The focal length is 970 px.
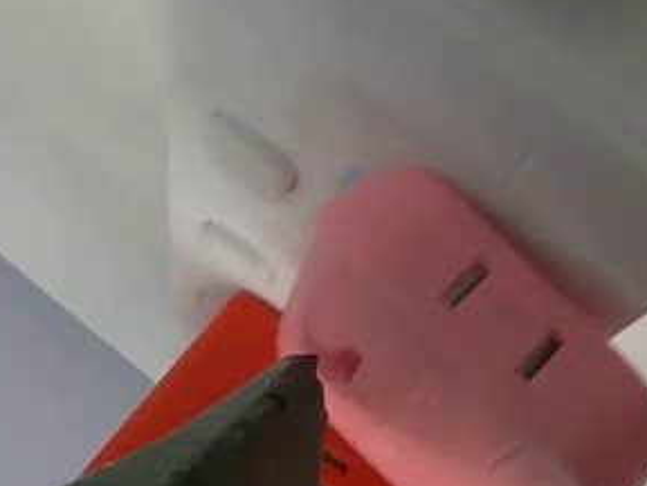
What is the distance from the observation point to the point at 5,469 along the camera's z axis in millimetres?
520

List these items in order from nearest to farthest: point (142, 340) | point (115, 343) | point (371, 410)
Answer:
point (371, 410) < point (142, 340) < point (115, 343)

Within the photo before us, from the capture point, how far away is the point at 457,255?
11.3cm

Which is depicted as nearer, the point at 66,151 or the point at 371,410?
the point at 371,410

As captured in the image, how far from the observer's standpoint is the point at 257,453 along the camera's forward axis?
114mm

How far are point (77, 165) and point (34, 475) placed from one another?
0.859 feet

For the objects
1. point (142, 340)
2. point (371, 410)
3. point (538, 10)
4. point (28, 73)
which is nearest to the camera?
point (538, 10)

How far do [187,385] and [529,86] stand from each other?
0.377 feet

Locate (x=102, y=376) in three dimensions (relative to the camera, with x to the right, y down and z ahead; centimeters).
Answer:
(-11.0, 6.9, 53.4)

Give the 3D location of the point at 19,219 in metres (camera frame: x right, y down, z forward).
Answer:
(-0.116, -0.009, 0.414)

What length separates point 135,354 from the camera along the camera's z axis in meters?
0.486

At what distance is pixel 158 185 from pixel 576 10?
203mm

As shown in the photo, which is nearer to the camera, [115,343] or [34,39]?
[34,39]

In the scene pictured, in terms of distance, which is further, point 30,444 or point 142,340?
point 30,444

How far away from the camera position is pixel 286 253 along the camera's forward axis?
0.168m

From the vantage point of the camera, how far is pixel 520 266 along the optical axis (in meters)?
0.113

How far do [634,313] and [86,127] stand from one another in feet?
0.660

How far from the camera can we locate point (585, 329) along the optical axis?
0.112 metres

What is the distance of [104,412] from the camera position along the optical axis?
53.6cm

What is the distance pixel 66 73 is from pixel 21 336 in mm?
285

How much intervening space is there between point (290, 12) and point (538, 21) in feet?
0.101

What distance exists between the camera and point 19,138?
12.92 inches

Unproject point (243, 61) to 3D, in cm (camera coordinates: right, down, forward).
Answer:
(-0.9, -2.3, 12.8)
